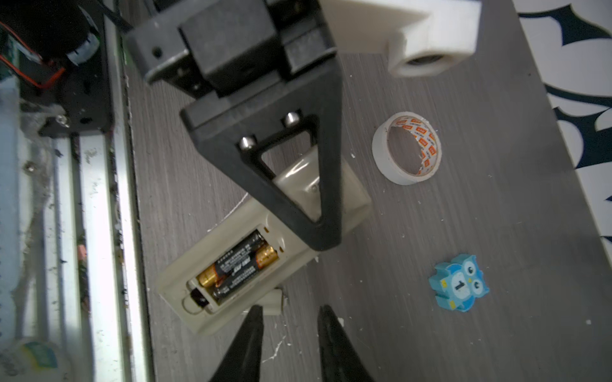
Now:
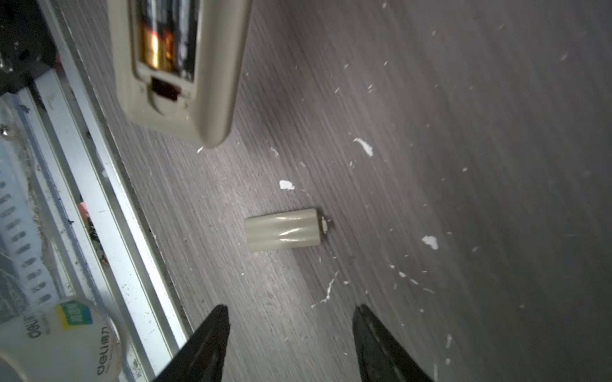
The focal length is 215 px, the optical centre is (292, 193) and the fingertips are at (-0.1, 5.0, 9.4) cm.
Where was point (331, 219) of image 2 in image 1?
[288, 297]
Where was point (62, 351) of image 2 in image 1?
out of view
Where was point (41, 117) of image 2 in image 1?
[73, 165]
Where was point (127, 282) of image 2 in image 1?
[105, 328]
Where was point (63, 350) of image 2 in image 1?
out of view
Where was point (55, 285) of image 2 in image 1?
[17, 322]
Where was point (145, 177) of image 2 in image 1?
[157, 240]
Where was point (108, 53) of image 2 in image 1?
[158, 142]
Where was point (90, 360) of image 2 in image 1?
out of view
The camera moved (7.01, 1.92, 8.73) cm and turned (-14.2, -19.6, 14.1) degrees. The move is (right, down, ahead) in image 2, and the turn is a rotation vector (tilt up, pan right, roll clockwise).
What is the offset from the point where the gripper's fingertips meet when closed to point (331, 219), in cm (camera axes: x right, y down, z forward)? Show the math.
Match in image 1: (288, 297)
Lens distortion: small
Without the rotation = (288, 297) rotated by (14.2, 19.6, -14.1) degrees = (380, 231)
Parallax in x = 380 - 331 = 49 px
Pixels from centre = 380 - 292 = 88 px
Depth = (focal length * move right - pixels from centre * move ahead) / parallax = (215 * 7.01 - 88 * 8.73) / 49 = (1507.15 - 768.24) / 49 = 738.91 / 49 = 15.1 cm
Right of the camera = (x - centre x) * depth / focal length = (331 - 292) * 15.1 / 215 = 2.7 cm
Down from the camera = (y - centre y) * depth / focal length = (219 - 193) * 15.1 / 215 = 1.8 cm
Offset = (right, down, depth) - fingertips = (2.7, 1.8, 15.1) - (-0.1, 5.0, 9.4) = (2.8, -3.2, 5.7) cm
Would the fingertips close on that exact spot? no
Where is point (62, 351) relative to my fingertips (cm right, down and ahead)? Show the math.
Match in image 1: out of view, so can't triangulate
Depth: about 14.5 cm
Right of the camera: about -15.6 cm
Down from the camera: about 10.1 cm
Offset = (right, down, depth) - fingertips = (-15.6, 10.1, 14.5) - (-0.1, 5.0, 9.4) = (-15.5, 5.1, 5.1) cm
Would the fingertips close on that exact spot? no
